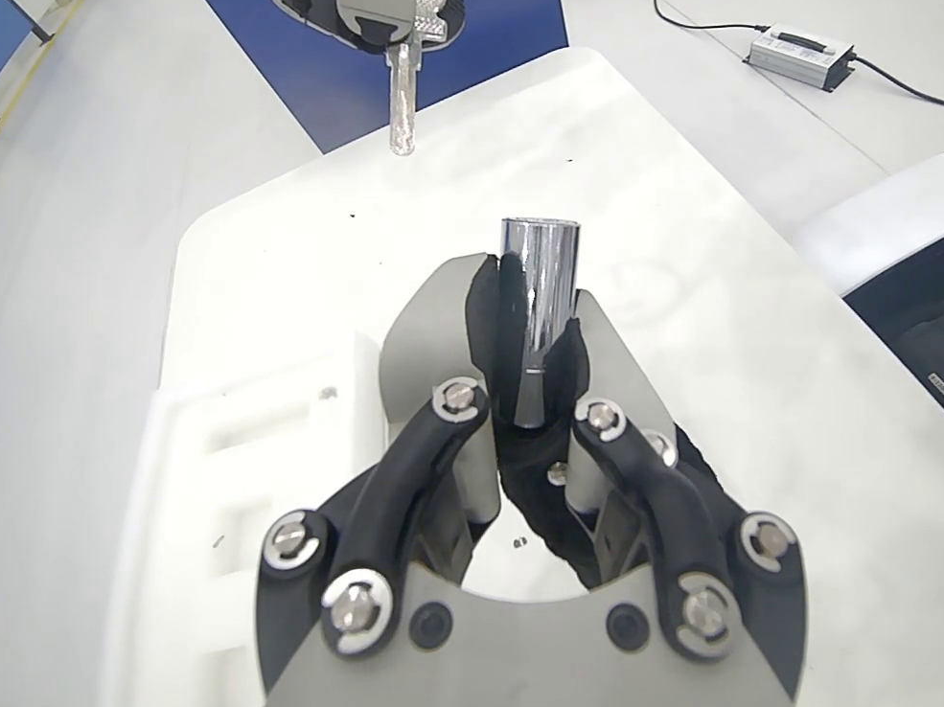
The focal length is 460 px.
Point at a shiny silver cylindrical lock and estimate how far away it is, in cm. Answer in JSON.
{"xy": [539, 247], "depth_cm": 10.6}
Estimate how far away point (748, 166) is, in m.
1.213
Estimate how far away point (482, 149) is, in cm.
53.3
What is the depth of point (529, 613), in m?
0.062
